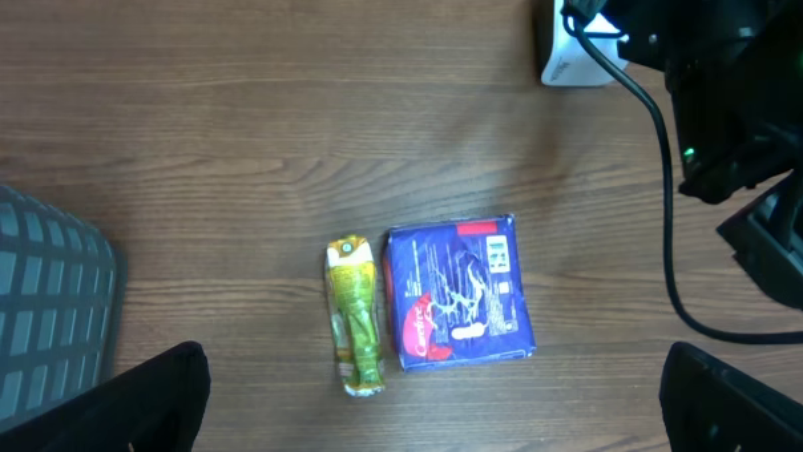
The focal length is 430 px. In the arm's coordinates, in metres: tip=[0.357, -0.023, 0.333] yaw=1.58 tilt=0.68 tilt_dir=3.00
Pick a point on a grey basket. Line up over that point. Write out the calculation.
Grey basket: at (63, 271)
Spot straight below the gripper: (385, 320)
Offset right in the picture ≈ -0.238 m
Offset up in the picture ≈ 0.035 m
Picture right, in the arm's axes = (cos(yaw), sin(yaw)) = (cos(1.58), sin(1.58)) = (-0.009, 1.000)
Picture up, in the arm's axes = (-sin(yaw), cos(yaw)) = (-1.000, -0.009)
Move = offset right * picture right + offset up * picture up = -0.238 * (-0.009, 1.000) + 0.035 * (-1.000, -0.009) = (-0.033, -0.238) m
Goal = tip + move = (0.357, -0.023) + (-0.033, -0.238) = (0.324, -0.261) m
Distance to move = sqrt((-0.033)^2 + (-0.238)^2) = 0.240 m
Lined up to begin with (within 0.02 m)? 0.240 >= 0.02, so no
